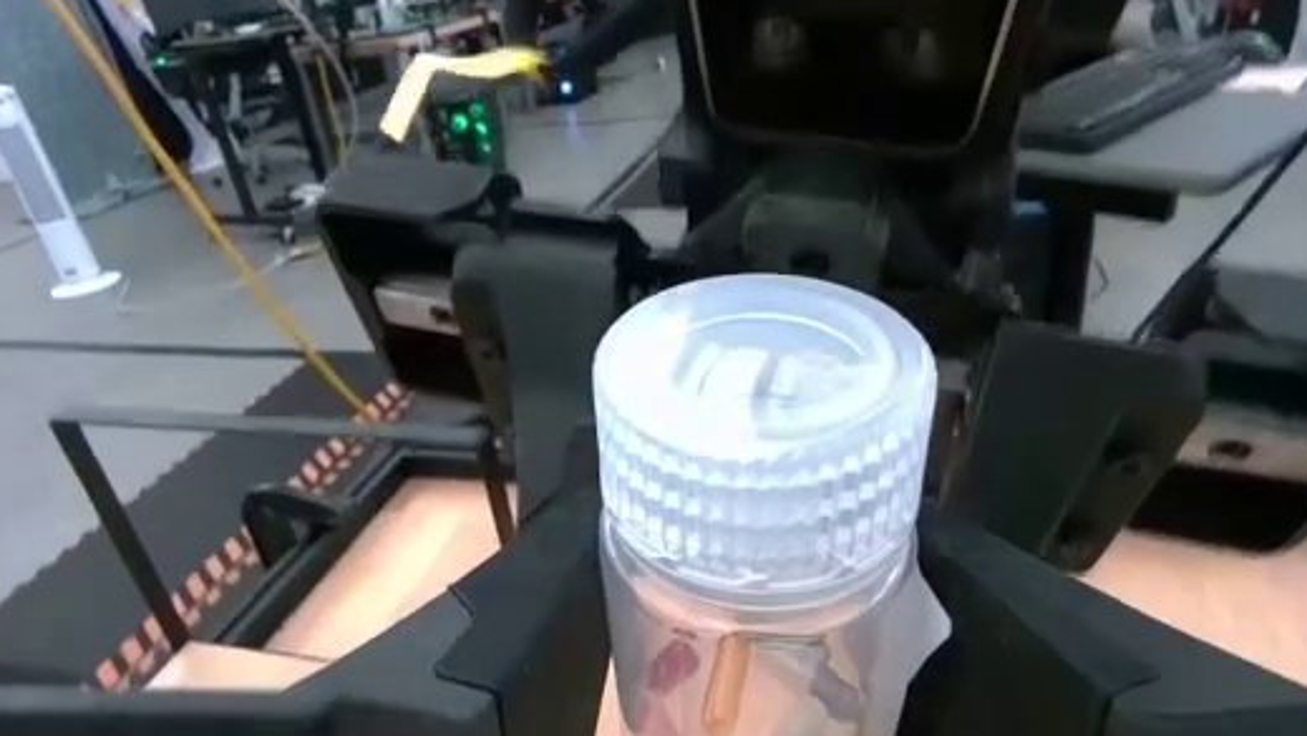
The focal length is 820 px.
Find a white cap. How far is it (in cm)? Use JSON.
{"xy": [766, 371], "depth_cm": 7.6}
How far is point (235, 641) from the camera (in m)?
0.437
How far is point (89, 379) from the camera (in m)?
2.882
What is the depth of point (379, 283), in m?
0.158
